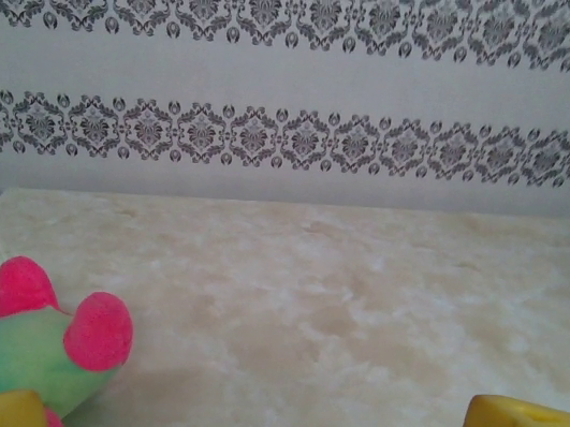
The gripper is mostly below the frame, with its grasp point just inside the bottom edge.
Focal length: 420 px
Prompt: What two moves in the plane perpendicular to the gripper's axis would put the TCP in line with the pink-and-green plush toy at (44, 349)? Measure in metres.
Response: Shift 0.115 metres to the left and 0.074 metres down.

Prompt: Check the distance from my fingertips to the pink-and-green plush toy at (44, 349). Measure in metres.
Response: Looks like 0.180 metres.

